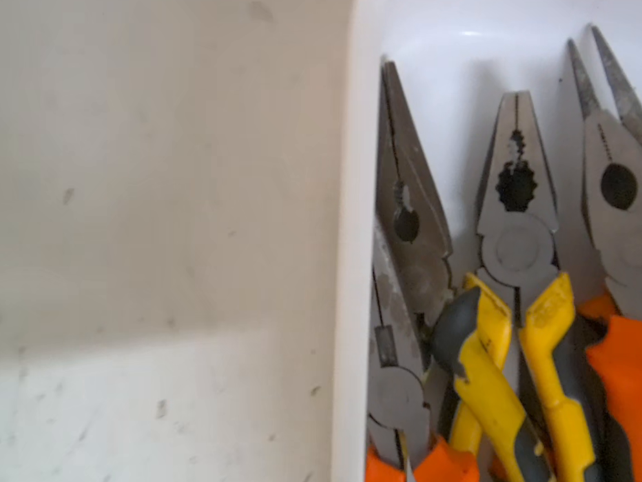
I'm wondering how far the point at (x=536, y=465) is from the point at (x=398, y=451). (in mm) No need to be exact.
I get 39 millimeters.

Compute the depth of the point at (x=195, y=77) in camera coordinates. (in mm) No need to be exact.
Somewhere near 141 millimeters.

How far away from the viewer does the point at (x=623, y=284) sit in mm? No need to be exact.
Its depth is about 123 millimeters.

